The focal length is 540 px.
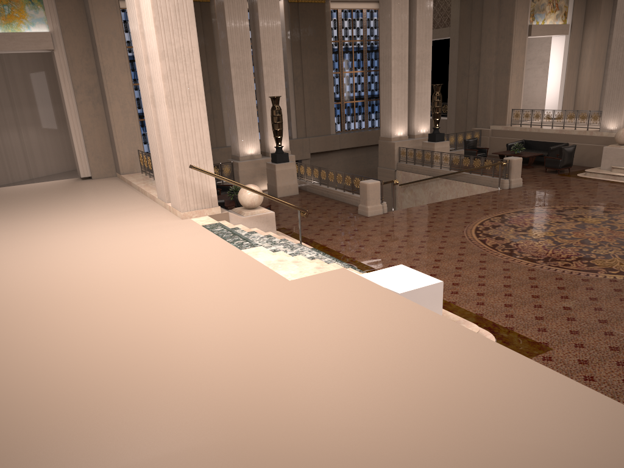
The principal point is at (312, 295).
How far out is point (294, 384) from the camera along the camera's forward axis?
4241 mm

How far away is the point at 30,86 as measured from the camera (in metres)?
19.6

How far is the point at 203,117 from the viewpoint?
368 inches

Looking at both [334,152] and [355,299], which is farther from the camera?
[334,152]

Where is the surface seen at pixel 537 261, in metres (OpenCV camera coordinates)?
(3.98, -0.61, 9.46)

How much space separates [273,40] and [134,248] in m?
10.6

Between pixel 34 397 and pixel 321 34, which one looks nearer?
pixel 34 397

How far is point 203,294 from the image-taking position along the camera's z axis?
20.3 feet

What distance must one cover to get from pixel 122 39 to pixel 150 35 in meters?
5.48

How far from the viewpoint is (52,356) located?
16.2ft

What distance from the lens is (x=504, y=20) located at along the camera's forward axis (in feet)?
64.2

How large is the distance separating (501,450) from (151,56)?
853 cm

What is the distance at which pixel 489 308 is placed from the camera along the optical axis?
7.69m

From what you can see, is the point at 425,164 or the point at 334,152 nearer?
the point at 425,164

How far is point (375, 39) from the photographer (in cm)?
2566

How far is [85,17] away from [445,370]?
13.7 metres

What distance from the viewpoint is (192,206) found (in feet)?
31.9

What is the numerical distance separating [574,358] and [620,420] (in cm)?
288

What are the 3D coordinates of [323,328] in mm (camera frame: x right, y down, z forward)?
(114, 318, 5149)

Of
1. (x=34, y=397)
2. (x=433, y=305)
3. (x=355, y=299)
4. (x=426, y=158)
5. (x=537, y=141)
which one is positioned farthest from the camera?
(x=537, y=141)

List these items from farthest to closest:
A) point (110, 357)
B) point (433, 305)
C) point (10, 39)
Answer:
point (10, 39), point (433, 305), point (110, 357)

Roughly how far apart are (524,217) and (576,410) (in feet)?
30.9

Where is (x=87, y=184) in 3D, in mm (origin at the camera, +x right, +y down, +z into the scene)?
(-5831, -2874, 13942)
